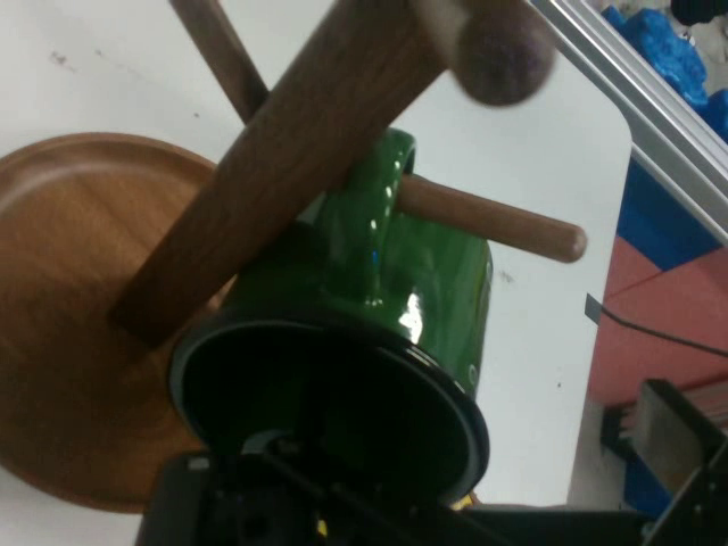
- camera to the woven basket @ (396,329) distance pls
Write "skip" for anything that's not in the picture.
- skip
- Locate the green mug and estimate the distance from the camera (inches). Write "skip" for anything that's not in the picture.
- (387,308), 6.6 inches
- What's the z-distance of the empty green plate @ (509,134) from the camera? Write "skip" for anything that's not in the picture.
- skip
